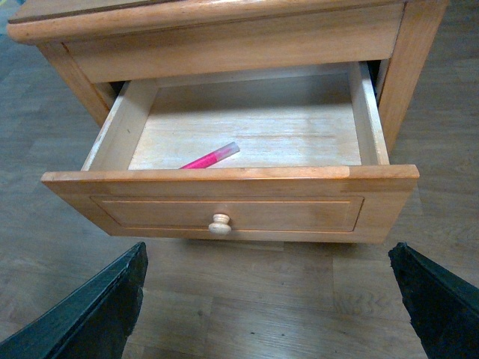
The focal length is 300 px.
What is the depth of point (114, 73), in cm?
39.0
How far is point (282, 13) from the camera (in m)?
0.301
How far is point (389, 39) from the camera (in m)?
0.314
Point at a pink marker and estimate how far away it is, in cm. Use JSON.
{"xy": [223, 152], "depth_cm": 41.4}
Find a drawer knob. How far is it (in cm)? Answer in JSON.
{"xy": [220, 227], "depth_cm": 31.8}
